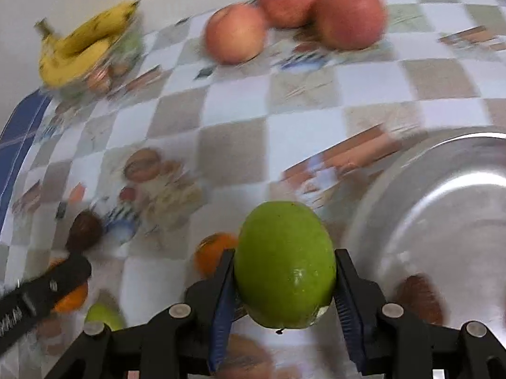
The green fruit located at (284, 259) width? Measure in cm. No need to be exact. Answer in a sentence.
From the image, the width of the green fruit located at (284, 259) is estimated at 4cm.

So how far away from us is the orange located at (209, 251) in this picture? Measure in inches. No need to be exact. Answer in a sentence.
In camera coordinates, the orange located at (209, 251) has a depth of 7in.

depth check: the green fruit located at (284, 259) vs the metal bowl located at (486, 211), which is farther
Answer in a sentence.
When the green fruit located at (284, 259) and the metal bowl located at (486, 211) are compared by camera distance, the farther is the metal bowl.

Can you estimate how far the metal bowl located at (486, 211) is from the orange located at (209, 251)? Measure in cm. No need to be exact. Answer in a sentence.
The direct distance between the orange located at (209, 251) and the metal bowl located at (486, 211) works out to 20cm.

